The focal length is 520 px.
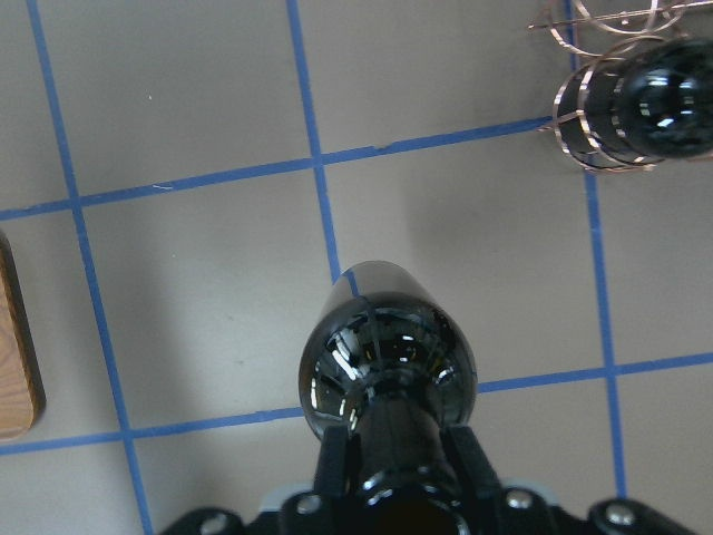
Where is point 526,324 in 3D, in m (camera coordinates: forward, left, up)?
(0.492, -0.159, -0.054)

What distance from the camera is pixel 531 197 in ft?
1.561

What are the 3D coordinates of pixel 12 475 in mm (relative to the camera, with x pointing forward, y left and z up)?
(548, 369, -222)

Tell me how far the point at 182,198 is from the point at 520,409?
0.385 metres

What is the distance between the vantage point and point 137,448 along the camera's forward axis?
535 millimetres

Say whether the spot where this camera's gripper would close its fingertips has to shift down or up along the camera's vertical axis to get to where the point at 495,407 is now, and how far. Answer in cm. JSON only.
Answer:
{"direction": "down", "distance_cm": 7.8}

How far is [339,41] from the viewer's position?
46.8 centimetres

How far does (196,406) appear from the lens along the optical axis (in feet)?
1.721

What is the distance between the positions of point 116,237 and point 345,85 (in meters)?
0.266

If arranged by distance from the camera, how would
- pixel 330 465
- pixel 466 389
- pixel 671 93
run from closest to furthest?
pixel 330 465 < pixel 466 389 < pixel 671 93

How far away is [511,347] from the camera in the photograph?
0.495 m

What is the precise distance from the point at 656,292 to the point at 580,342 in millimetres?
82

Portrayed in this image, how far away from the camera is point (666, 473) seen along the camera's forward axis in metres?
0.502

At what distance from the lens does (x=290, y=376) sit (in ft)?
1.684

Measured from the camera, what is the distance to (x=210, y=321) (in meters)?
0.512

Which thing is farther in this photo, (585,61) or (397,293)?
(585,61)

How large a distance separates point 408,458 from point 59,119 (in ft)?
1.665

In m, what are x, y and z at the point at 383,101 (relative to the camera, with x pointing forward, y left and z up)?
(0.472, -0.023, 0.151)

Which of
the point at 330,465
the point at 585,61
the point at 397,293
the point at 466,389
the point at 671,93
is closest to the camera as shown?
the point at 330,465

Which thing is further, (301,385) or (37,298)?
(37,298)

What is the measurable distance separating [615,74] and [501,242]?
0.587ft

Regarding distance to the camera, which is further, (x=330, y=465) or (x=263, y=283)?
(x=263, y=283)

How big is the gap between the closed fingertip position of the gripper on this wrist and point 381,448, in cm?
2.3

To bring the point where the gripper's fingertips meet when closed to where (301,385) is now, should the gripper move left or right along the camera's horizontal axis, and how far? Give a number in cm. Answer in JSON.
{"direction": "left", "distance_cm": 3.6}

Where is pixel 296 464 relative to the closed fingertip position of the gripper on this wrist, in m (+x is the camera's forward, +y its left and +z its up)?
(0.365, 0.074, -0.142)

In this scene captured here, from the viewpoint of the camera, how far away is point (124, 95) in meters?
0.487

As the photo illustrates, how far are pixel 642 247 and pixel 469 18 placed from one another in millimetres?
260
